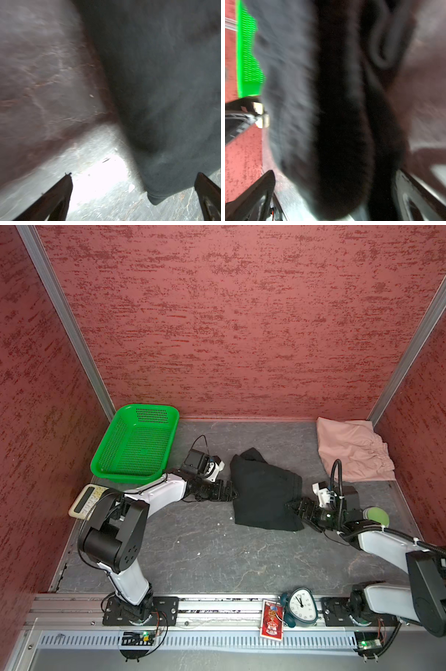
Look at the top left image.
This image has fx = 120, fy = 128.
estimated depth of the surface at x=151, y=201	0.169 m
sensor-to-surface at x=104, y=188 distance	0.149 m
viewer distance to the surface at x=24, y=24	0.120 m
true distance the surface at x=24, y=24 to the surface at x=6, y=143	0.093 m
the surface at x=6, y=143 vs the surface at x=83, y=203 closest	the surface at x=6, y=143
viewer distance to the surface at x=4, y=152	0.117 m
